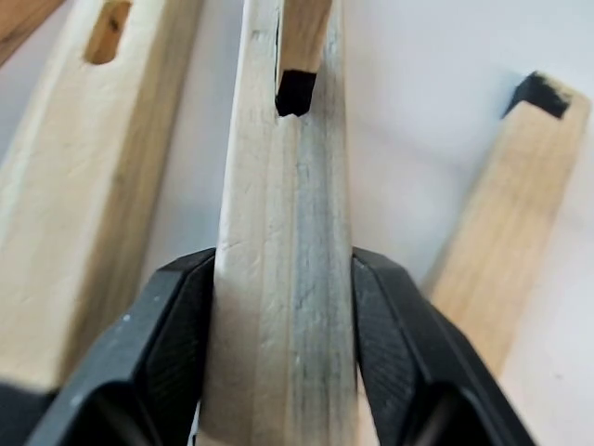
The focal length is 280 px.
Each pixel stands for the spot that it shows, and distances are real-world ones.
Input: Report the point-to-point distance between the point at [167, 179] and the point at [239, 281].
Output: About 55 mm.
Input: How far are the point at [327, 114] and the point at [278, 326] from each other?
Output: About 75 mm.
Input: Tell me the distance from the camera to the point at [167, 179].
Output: About 109 mm.
